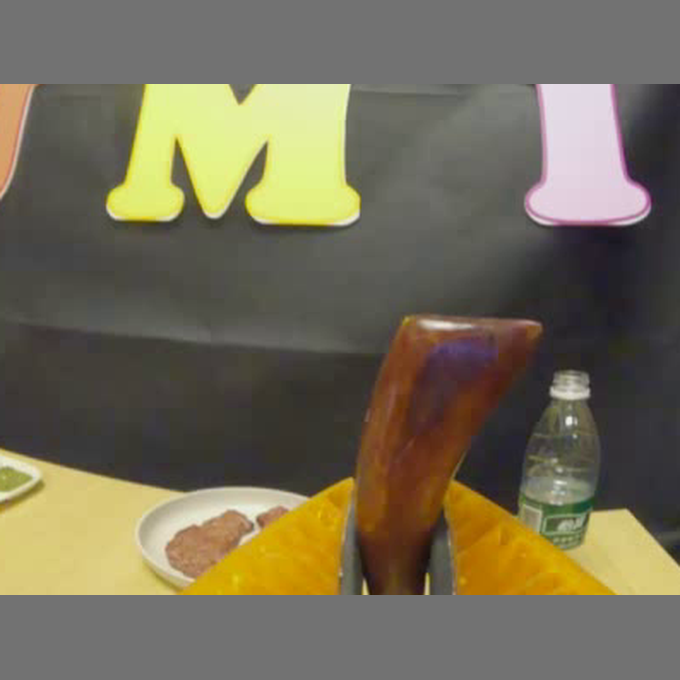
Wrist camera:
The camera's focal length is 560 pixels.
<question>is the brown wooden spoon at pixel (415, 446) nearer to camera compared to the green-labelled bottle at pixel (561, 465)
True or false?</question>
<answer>True</answer>
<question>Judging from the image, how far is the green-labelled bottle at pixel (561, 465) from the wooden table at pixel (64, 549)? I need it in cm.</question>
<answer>Roughly 44.6 cm</answer>
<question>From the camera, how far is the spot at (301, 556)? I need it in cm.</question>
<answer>Roughly 11.2 cm</answer>
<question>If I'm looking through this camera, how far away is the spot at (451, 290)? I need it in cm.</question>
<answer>Roughly 65.6 cm</answer>
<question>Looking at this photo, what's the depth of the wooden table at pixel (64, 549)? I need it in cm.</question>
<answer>Roughly 43.9 cm</answer>
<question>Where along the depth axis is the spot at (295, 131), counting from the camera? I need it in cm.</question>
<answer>Roughly 66.6 cm</answer>
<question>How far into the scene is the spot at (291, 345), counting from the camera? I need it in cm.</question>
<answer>Roughly 68.6 cm</answer>
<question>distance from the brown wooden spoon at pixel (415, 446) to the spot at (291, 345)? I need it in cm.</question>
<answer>Roughly 58.9 cm</answer>
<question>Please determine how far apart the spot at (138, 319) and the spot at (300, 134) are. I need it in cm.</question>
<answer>Roughly 35.3 cm</answer>
